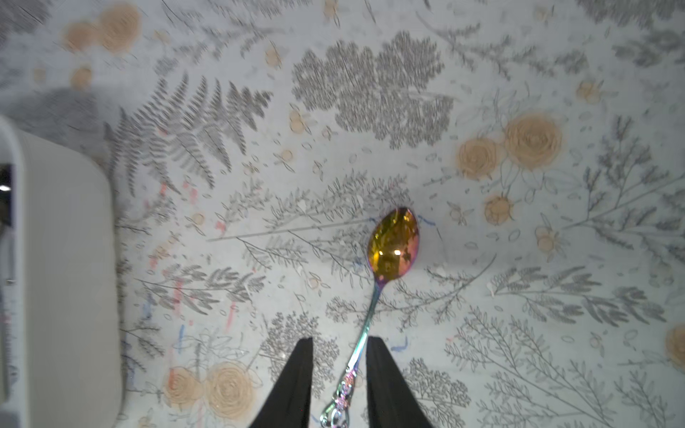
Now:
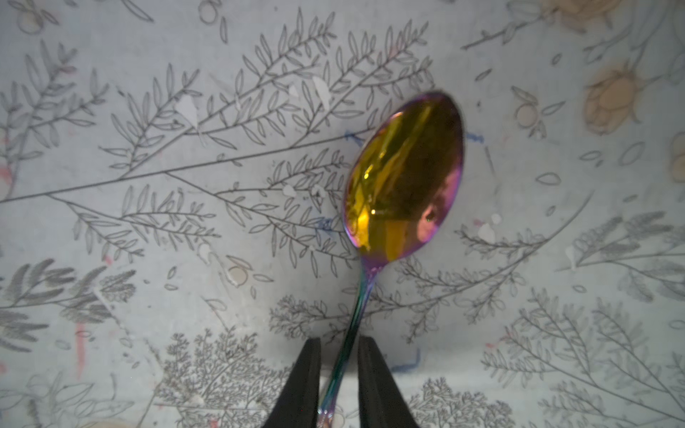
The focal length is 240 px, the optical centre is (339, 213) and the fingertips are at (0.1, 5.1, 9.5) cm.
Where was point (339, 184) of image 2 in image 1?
[365, 241]
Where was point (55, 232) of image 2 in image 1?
[235, 254]
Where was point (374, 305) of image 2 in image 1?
[381, 306]
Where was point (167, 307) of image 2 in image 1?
[276, 297]
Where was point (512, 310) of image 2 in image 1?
[459, 318]
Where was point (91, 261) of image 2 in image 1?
[247, 270]
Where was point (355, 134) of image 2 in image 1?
[374, 219]
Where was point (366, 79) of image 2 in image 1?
[379, 196]
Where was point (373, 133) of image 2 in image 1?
[381, 219]
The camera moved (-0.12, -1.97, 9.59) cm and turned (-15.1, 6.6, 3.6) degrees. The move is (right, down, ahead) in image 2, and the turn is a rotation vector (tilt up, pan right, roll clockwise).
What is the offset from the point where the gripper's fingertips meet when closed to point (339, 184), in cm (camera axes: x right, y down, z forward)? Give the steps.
Same point in image 1: (365, 241)
Lens distortion: small
With the camera's turn undone = (365, 241) rotated by (15.1, -6.6, -3.6) degrees = (337, 177)
Parallax in y = 177 - 184 = -7 px, too small to triangulate
Depth by eye: about 8.6 cm
Right of the camera = (x - centre x) * depth / focal length = (339 - 339) * 8.6 / 240 = 0.0 cm
Down from the camera = (y - centre y) * depth / focal length = (184 - 213) * 8.6 / 240 = -1.0 cm
Offset = (right, down, depth) - fingertips = (0.0, -1.0, 8.6) - (0.1, 5.1, 9.5) = (-0.1, -6.1, -0.9) cm
Is that point where the fingertips would close? no
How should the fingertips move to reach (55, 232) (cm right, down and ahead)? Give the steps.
Same point in image 1: (235, 254)
Lens distortion: small
With the camera's turn undone = (235, 254) rotated by (15.1, -6.6, -3.6) degrees = (203, 198)
Parallax in x = 203 - 55 = 148 px
Pixels from centre = 203 - 339 = -136 px
Depth = (focal length * move right - pixels from centre * move ahead) / parallax = (240 * (-0.12) - (-136) * 9.59) / 148 = (-28.8 - (-1304.24)) / 148 = 1275.44 / 148 = 8.6 cm
Right of the camera = (x - centre x) * depth / focal length = (55 - 339) * 8.6 / 240 = -10.2 cm
Down from the camera = (y - centre y) * depth / focal length = (232 - 213) * 8.6 / 240 = 0.7 cm
Offset = (right, down, depth) - fingertips = (-10.2, 0.7, 8.6) - (0.1, 5.1, 9.5) = (-10.3, -4.4, -0.9) cm
Is that point where the fingertips would close? no
